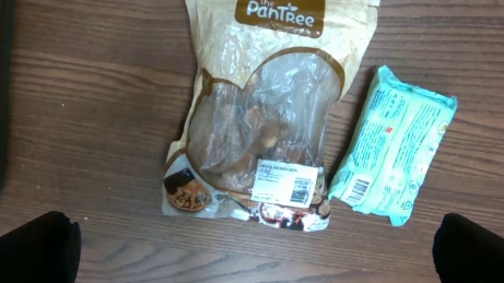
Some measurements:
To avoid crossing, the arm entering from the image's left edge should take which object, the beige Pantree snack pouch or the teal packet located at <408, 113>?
The beige Pantree snack pouch

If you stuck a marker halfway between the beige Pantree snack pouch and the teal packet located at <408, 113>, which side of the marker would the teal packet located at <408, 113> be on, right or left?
Right

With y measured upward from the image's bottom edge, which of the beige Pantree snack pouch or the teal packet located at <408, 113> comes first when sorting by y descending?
The beige Pantree snack pouch

